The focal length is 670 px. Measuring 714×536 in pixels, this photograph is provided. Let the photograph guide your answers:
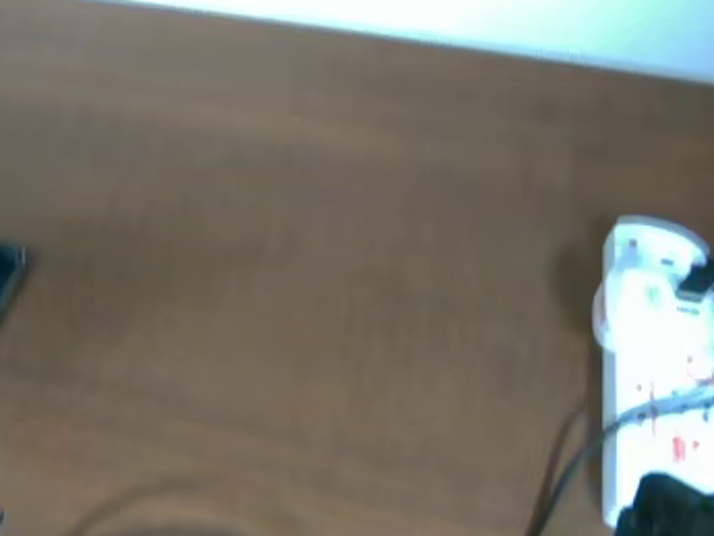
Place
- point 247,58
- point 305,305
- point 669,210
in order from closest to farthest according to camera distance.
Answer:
point 305,305, point 669,210, point 247,58

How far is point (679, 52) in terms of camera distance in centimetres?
58.8

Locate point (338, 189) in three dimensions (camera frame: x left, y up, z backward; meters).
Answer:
(0.015, 0.061, -0.522)

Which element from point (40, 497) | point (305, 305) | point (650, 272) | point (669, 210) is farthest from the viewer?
point (669, 210)

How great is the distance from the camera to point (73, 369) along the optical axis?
0.43m

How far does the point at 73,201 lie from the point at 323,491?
288 mm

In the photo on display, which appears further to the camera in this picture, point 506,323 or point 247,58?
point 247,58

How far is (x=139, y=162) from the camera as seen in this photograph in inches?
20.65

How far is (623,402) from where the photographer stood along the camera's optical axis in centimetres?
41.9

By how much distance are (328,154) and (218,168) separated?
0.09 m

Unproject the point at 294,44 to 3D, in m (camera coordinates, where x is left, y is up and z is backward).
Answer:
(0.057, 0.204, -0.605)

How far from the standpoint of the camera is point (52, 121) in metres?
0.54

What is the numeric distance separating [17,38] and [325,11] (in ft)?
0.94

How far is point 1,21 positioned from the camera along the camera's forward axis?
0.60 meters

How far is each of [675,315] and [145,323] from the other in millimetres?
336

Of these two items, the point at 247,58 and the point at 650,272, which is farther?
the point at 247,58

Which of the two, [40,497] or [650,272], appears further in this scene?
[650,272]

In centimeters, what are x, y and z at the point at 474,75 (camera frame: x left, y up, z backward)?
(-10.3, 17.0, -59.5)

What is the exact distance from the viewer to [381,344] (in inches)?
17.89

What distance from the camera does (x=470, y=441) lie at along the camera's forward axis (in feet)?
1.39

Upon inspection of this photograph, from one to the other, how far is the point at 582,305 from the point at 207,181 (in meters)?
0.29

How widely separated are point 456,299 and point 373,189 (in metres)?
0.11

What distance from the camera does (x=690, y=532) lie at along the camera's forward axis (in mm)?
83
